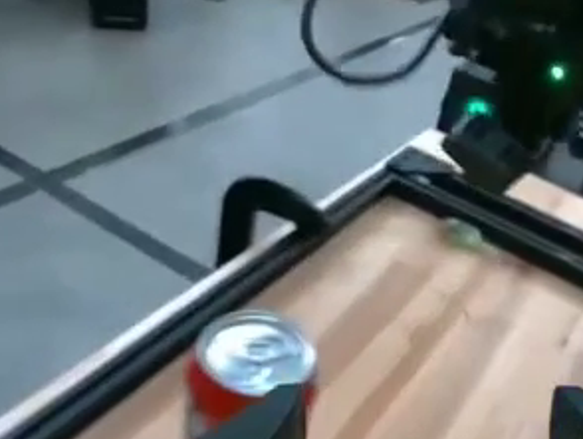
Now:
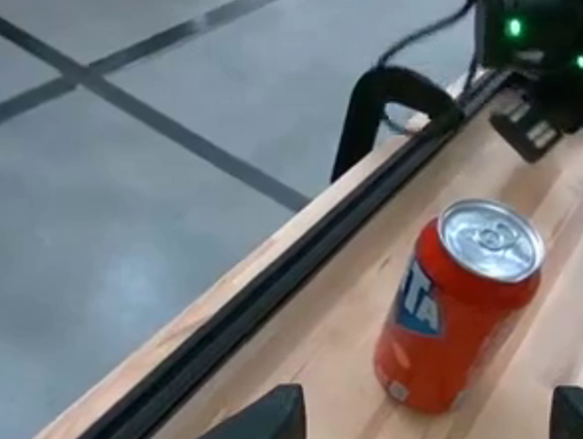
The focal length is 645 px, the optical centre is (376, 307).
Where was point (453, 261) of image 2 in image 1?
[208, 377]
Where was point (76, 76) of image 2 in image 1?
[36, 181]
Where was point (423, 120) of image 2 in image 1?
[290, 228]
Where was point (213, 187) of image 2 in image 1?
[162, 288]
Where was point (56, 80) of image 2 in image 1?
[16, 185]
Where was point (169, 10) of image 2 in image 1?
[135, 121]
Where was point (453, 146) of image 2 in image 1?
[322, 251]
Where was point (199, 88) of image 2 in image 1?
[157, 192]
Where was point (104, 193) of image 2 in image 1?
[50, 294]
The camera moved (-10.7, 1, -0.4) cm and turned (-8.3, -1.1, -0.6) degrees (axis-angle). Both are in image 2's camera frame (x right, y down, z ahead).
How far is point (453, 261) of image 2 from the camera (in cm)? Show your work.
In image 1: (208, 377)
Lens distortion: small
With the camera's turn undone = (208, 377) rotated by (8.3, 1.1, 0.6) degrees = (222, 281)
Shift in x = 222 − 453 = -231 px
Pixels from centre = 222 − 376 = -154 px
Depth = (focal length × move right − pixels from centre × move ahead) / shift = (645 × (-10.7) − (-154) × (-0.4)) / (-231) = (-6901.5 − 61.6) / (-231) = -6963.1 / (-231) = 30.1 cm
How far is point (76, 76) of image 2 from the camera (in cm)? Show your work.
In image 1: (36, 181)
Lens distortion: small
With the camera's turn undone = (36, 181) rotated by (8.3, 1.1, 0.6) degrees = (40, 79)
Shift in x = 40 − 76 = -36 px
Pixels from centre = 40 − 376 = -336 px
Depth = (focal length × move right − pixels from centre × move ahead) / shift = (645 × (-10.7) − (-336) × (-0.4)) / (-36) = (-6901.5 − 134.4) / (-36) = -7035.9 / (-36) = 195.4 cm
